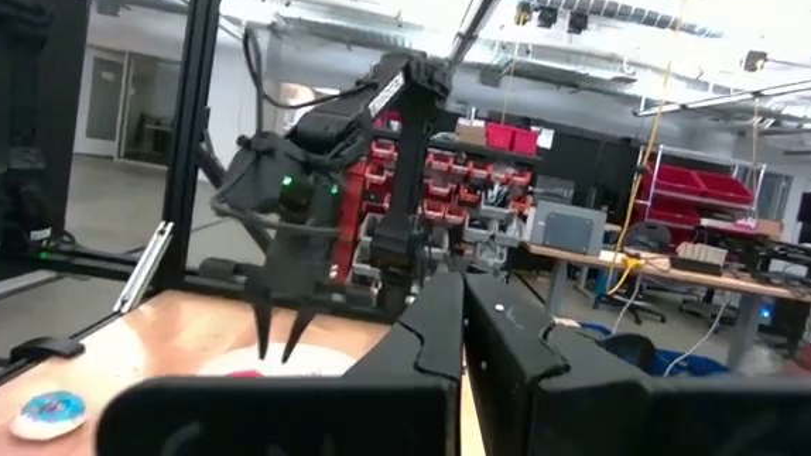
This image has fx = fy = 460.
**Question:** To get the tool pointing straight at the blue iced sprinkled donut at <54, 407>, which way do I go and by how much? (in centimetres) Format: JSON Count right and up as positive.
**Answer:** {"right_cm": -31.9, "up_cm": -24.2}

**Question:** What is the projected distance from the fingertips to the blue iced sprinkled donut at <54, 407> along the approach direction? (in centimetres) Format: JSON
**Answer:** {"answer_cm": 20.2}

